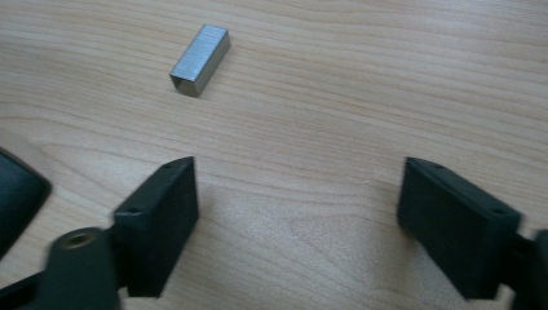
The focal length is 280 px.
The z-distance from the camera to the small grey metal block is 5 inches.
